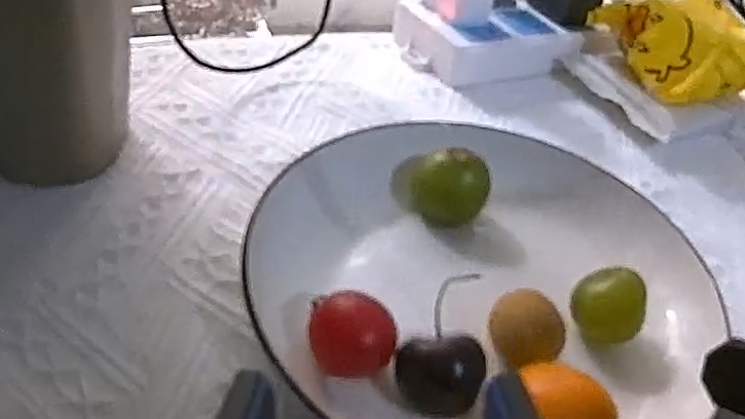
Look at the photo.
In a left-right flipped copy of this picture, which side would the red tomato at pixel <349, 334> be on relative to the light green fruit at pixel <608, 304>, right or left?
Right

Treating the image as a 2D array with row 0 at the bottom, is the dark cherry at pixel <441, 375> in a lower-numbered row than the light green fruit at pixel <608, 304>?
Yes

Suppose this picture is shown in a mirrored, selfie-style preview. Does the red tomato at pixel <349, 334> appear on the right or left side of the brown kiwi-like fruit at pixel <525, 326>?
Right

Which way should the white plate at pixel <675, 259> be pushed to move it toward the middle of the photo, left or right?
Left

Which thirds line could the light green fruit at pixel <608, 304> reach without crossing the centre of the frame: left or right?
Right

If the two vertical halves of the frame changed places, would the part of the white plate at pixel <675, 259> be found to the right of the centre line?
No

